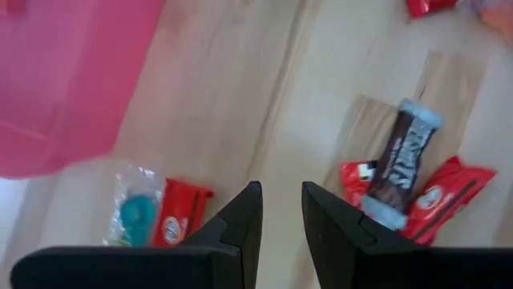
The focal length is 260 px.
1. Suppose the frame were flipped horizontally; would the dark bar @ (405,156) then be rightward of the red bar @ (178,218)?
No.
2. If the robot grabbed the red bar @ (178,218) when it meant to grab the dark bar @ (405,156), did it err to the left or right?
Left.
